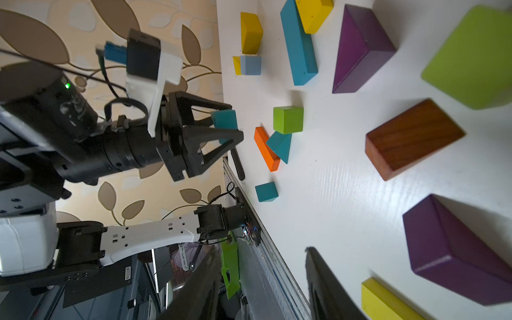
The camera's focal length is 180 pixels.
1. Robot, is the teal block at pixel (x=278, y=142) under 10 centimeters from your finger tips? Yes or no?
no
